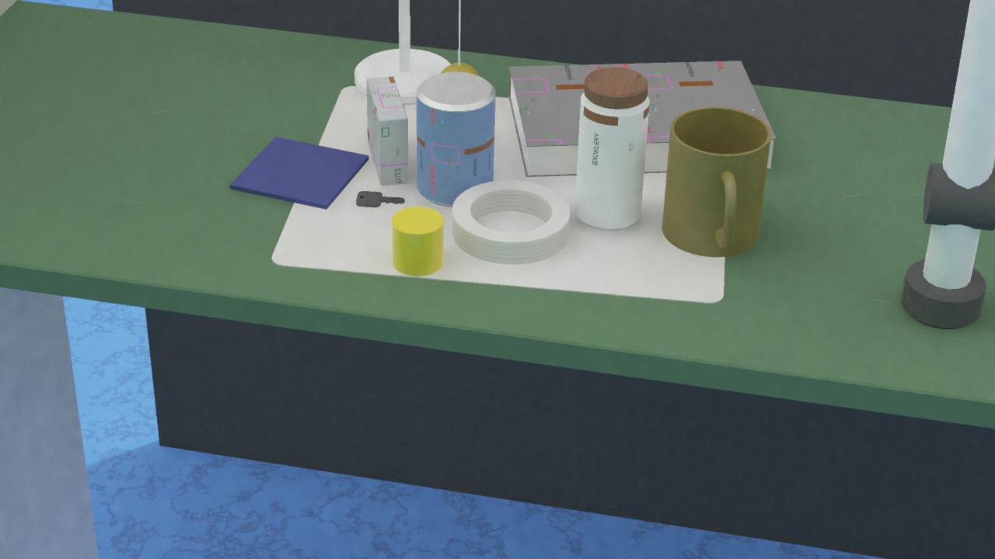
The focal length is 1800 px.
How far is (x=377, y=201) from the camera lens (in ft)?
5.609

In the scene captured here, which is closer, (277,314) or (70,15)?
(277,314)

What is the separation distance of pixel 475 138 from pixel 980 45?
0.471 m

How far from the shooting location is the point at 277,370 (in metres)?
2.687

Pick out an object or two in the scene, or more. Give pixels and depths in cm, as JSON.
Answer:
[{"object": "mug", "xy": [715, 184], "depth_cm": 160.5}, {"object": "key", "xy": [375, 199], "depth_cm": 171.3}]

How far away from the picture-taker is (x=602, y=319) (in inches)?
61.57

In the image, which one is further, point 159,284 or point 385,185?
point 385,185

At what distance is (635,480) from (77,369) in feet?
3.172

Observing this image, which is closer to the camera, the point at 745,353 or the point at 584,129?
the point at 745,353

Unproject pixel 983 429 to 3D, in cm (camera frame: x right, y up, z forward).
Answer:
(67.1, -20.8, 248.2)

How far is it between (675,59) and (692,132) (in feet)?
2.037

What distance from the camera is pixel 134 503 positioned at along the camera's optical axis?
270.7 cm

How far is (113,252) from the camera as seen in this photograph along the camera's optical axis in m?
1.635

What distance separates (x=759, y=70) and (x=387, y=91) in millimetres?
673

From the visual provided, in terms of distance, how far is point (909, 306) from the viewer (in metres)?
1.571

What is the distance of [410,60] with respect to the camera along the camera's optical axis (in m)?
1.905

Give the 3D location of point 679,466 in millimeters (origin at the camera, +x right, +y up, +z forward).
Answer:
(266, -274, 2629)

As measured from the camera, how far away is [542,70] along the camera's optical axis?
187.4cm
